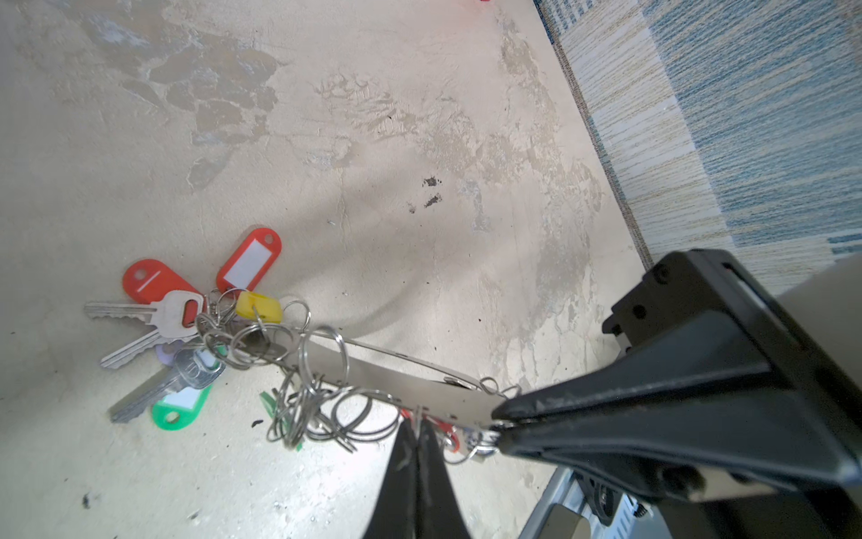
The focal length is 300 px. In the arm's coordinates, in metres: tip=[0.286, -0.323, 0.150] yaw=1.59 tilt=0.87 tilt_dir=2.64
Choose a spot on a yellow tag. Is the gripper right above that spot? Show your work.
Yellow tag: pixel (252, 302)
Going straight down, the gripper lands at: (309, 387)
Gap right in the image ≈ -0.041 m
Gap up in the image ≈ 0.051 m
Image right, in the arm's axes = (cos(yaw), sin(yaw)) = (cos(1.59), sin(1.59)) = (-0.019, 1.000)
Image up, in the arm's axes = (-sin(yaw), cos(yaw)) = (-1.000, -0.019)
Move = gap right × image right + gap up × image up = -0.041 × (-0.019, 1.000) + 0.051 × (-1.000, -0.019) = (-0.050, -0.042) m
Goal = tip + move = (0.286, -0.323) + (-0.050, -0.042) = (0.236, -0.365) m
Length of the move = √((-0.050)² + (-0.042)²) = 0.065 m
Lined up (within 0.02 m)? 0.065 ≥ 0.02, so no
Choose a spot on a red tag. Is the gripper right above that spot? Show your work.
Red tag: pixel (240, 274)
Going straight down, the gripper lands at: (309, 387)
Gap right in the image ≈ -0.050 m
Gap up in the image ≈ 0.069 m
Image right, in the arm's axes = (cos(yaw), sin(yaw)) = (cos(1.59), sin(1.59)) = (-0.019, 1.000)
Image up, in the arm's axes = (-sin(yaw), cos(yaw)) = (-1.000, -0.019)
Move = gap right × image right + gap up × image up = -0.050 × (-0.019, 1.000) + 0.069 × (-1.000, -0.019) = (-0.068, -0.051) m
Goal = tip + move = (0.286, -0.323) + (-0.068, -0.051) = (0.218, -0.374) m
Length of the move = √((-0.068)² + (-0.051)²) = 0.085 m
Lined up (within 0.02 m)? 0.085 ≥ 0.02, so no
